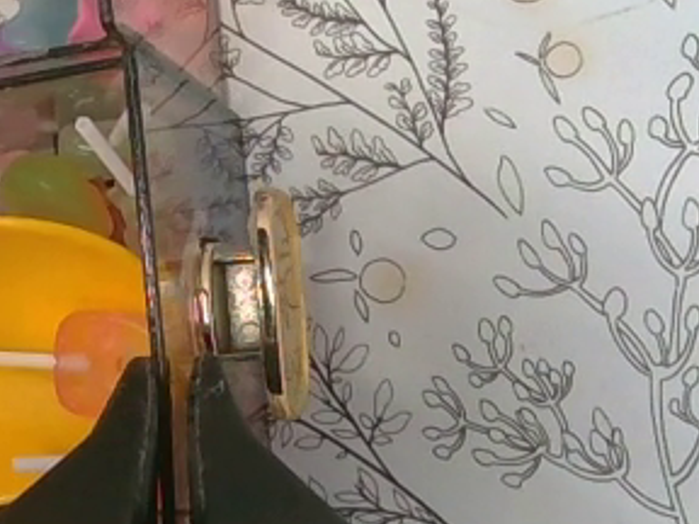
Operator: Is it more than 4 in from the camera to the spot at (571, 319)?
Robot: Yes.
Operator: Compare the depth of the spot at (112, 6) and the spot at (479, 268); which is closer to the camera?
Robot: spot at (112, 6)
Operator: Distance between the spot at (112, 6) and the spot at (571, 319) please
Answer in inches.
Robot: 4.2
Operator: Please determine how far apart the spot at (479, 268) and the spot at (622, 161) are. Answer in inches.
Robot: 1.3
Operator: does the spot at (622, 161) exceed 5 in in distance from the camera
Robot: Yes.
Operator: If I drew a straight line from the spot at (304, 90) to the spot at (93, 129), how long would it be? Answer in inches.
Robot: 1.7
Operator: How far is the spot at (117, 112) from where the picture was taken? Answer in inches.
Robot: 7.4
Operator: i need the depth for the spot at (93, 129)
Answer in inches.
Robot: 7.3
